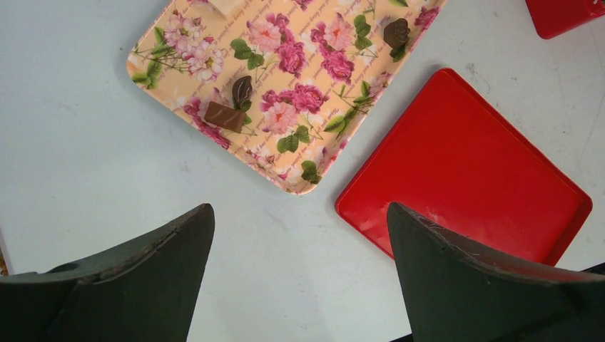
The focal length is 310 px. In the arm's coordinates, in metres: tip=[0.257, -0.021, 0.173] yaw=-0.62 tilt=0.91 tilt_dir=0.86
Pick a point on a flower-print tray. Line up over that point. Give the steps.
Flower-print tray: pixel (314, 174)
Spot straight below the gripper: (282, 192)
Gap right in the picture ≈ 0.032 m
Gap up in the picture ≈ 0.018 m
Picture right, in the arm's axes = (cos(yaw), sin(yaw)) = (cos(-0.62), sin(-0.62)) = (0.814, -0.581)
Picture up, in the arm's axes = (-sin(yaw), cos(yaw)) = (0.581, 0.814)
Move = gap right · picture right + gap up · picture up = 0.032 · (0.814, -0.581) + 0.018 · (0.581, 0.814) = (0.037, -0.004) m
Goal = tip + move = (0.257, -0.021) + (0.037, -0.004) = (0.294, -0.025) m
Distance to move = √(0.037² + (-0.004)²) = 0.037 m
Lined up before moving (within 0.02 m)? 0.037 ≥ 0.02, so no
